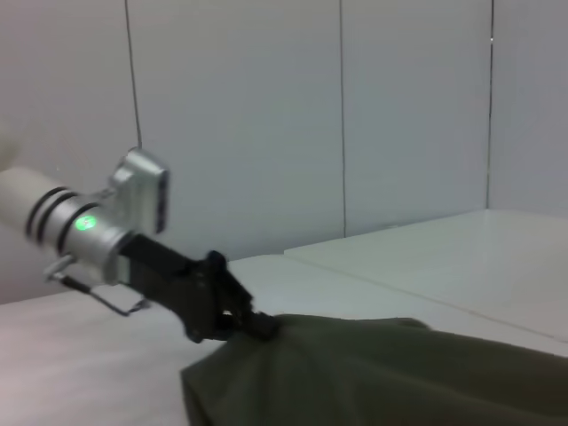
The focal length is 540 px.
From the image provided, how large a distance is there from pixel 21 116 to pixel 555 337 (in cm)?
74.0

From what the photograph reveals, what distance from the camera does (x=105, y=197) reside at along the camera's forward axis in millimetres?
507

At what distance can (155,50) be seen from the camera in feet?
2.85

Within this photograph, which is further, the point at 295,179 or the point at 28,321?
the point at 295,179

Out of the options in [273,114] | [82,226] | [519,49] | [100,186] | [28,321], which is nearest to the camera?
[82,226]

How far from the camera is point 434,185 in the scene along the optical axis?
1.21m

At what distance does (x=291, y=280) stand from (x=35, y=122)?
0.44m

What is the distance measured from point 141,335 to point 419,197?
772 mm

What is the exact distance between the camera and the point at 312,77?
101.7 centimetres

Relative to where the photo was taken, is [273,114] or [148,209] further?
[273,114]

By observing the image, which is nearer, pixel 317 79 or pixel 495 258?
pixel 495 258

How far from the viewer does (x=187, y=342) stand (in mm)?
571

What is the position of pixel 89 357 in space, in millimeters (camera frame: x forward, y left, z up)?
(544, 201, -144)

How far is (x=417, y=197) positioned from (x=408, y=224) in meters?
0.06

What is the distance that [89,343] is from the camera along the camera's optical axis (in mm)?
580

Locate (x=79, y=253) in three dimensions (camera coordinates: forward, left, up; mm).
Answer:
(471, 183, -34)

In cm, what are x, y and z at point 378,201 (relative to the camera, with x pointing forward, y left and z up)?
(114.4, -18.9, 2.6)

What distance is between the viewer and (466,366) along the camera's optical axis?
40.8cm

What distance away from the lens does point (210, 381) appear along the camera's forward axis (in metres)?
0.43

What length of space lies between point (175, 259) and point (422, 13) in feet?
2.88

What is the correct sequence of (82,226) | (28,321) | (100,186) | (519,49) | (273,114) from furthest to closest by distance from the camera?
(519,49)
(273,114)
(100,186)
(28,321)
(82,226)

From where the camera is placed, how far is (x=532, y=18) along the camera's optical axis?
113.4cm

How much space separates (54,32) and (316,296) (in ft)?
1.77
